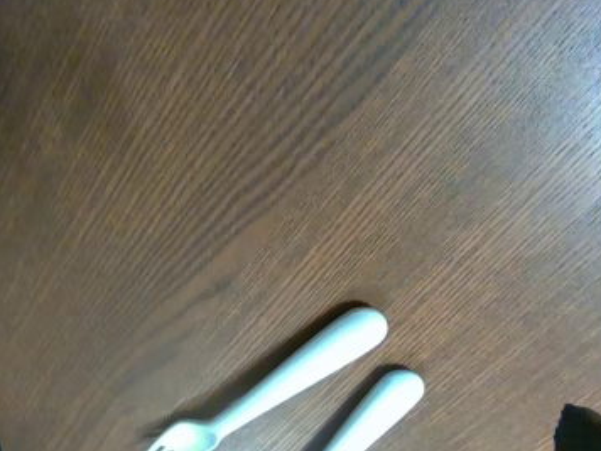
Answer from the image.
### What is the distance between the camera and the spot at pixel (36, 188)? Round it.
Roughly 0.22 metres

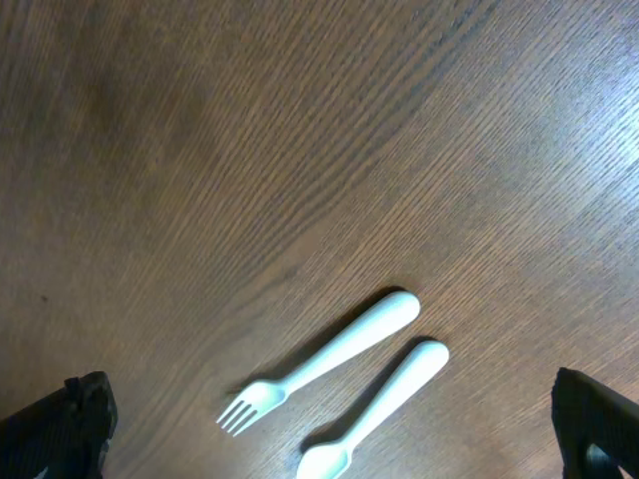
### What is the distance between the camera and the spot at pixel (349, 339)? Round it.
Roughly 0.26 metres

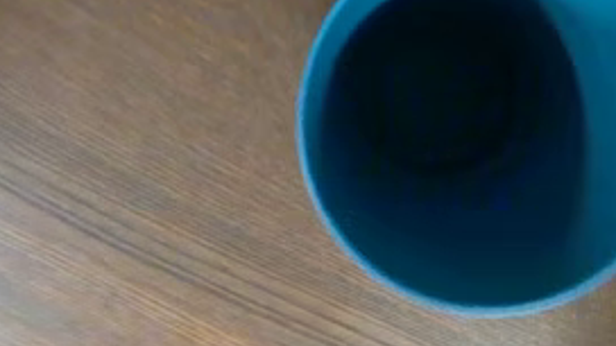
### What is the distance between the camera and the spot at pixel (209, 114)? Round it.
Roughly 0.34 metres

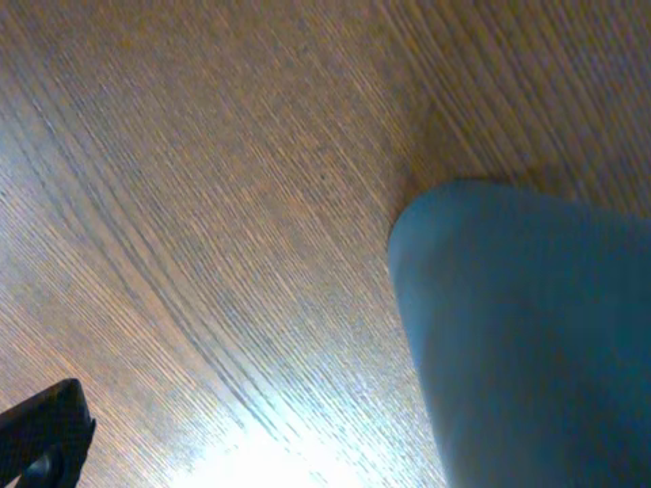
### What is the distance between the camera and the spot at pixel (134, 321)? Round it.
Roughly 0.22 metres

